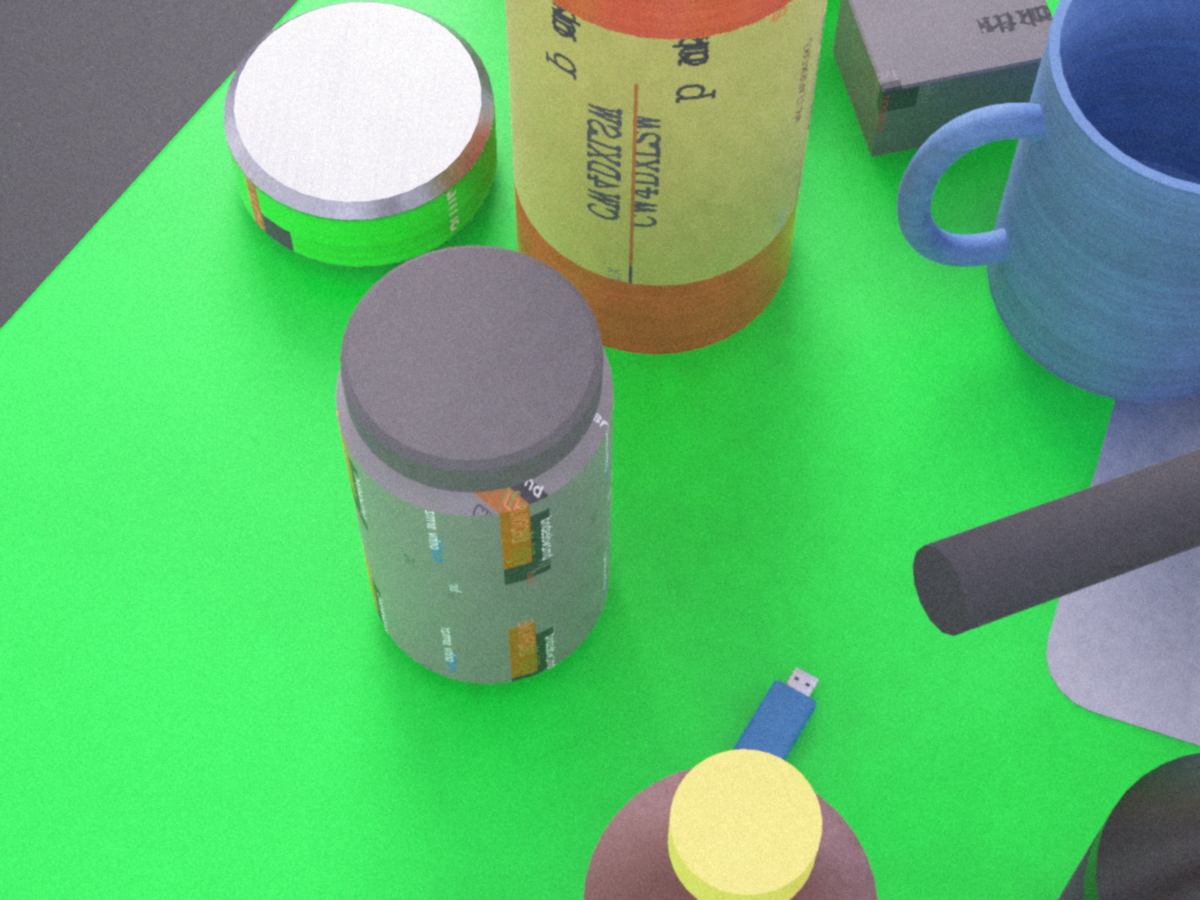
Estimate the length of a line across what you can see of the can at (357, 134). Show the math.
Physical span ~ 8.3 cm
Endpoints: (230, 154), (494, 114)
Span in the image = sqrt((494 - 230)**2 + (154 - 114)**2) = 267 px
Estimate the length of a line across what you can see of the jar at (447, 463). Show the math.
Physical span ~ 6.8 cm
Endpoints: (346, 461), (611, 467)
Span in the image = sqrt((611 - 346)**2 + (467 - 461)**2) = 265 px
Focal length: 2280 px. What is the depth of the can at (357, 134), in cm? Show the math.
Distance = focal length * physical span / span in the image = 2280 * 8.3 / 267 = 70.9 cm
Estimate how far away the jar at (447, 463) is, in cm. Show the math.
Distance = focal length * physical span / span in the image = 2280 * 6.8 / 265 = 58.5 cm
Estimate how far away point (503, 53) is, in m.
0.766
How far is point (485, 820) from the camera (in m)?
0.638
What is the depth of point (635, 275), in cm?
67.1
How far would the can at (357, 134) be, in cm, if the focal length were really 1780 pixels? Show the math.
Distance = focal length * physical span / span in the image = 1780 * 8.3 / 267 = 55.3 cm
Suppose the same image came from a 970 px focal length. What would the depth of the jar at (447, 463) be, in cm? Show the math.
Distance = focal length * physical span / span in the image = 970 * 6.8 / 265 = 24.9 cm
